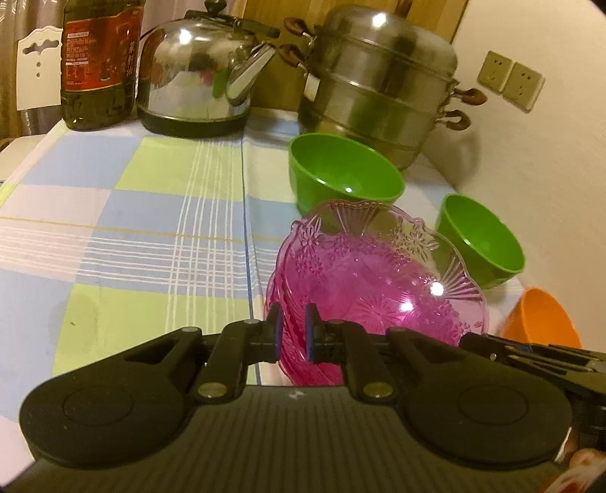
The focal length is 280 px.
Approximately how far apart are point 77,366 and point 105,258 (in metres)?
0.119

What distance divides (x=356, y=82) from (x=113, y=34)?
1.362 feet

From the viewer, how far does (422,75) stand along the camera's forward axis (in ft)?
1.162

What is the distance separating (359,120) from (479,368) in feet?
1.409

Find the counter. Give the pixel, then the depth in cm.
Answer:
(133, 228), 28.2 cm

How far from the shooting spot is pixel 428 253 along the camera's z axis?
0.236 meters

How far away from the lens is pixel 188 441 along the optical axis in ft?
0.137

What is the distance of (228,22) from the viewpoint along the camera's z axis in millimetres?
368

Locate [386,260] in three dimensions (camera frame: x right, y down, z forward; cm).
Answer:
(8.1, 1.8, 24.1)

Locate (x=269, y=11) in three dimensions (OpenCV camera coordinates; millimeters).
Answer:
(-54, -483, 451)

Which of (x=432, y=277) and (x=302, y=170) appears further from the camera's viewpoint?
(x=302, y=170)

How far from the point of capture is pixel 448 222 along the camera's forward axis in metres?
0.305

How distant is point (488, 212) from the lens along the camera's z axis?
1.195 feet

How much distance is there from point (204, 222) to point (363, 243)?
0.185 m

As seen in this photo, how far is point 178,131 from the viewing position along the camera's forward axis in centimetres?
42.7

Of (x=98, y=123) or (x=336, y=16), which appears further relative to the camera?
(x=98, y=123)

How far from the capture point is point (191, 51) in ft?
1.153

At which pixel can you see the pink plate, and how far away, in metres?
[379, 288], 0.234 metres

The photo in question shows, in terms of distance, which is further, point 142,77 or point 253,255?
point 142,77
